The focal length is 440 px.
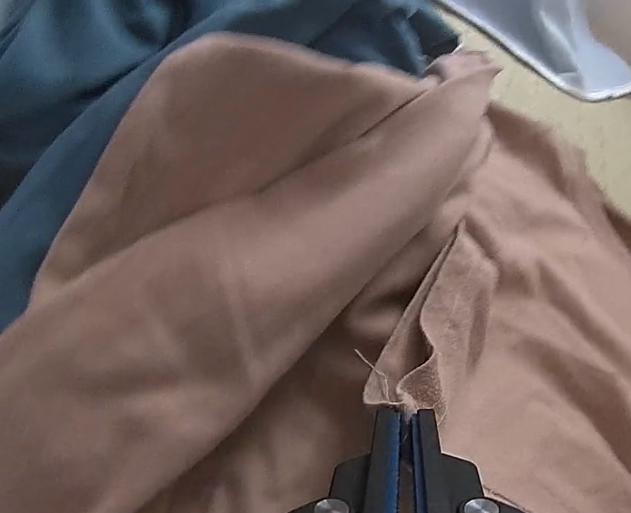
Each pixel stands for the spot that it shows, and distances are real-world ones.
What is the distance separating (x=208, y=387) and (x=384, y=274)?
0.240 ft

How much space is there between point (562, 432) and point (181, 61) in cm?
22.3

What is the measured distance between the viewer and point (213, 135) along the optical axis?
12.0cm

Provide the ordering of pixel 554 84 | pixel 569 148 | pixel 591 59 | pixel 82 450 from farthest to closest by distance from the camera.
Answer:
pixel 591 59, pixel 554 84, pixel 569 148, pixel 82 450

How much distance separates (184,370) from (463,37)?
416 millimetres

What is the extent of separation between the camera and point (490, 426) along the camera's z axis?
0.17 m

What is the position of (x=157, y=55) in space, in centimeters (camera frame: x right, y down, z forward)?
(-5.0, -6.1, 11.9)

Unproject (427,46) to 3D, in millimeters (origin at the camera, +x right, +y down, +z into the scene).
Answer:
(73, -153, 284)

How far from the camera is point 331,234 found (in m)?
0.14

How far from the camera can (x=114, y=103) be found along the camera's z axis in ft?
0.37

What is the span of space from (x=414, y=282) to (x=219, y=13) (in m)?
0.12

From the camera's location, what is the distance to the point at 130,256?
11.1 cm

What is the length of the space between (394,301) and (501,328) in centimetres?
7.7

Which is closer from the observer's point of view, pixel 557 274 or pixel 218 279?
pixel 218 279

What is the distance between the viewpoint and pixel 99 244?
4.31 inches

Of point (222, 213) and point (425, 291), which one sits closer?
point (222, 213)

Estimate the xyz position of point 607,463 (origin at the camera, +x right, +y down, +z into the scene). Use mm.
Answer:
(150, 107, 175)

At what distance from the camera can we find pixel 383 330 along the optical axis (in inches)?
5.96

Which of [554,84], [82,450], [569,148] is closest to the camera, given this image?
[82,450]

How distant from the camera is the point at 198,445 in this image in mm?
114

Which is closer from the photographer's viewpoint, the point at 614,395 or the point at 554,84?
the point at 614,395

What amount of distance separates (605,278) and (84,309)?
303mm

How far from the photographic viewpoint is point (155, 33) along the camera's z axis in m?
0.13
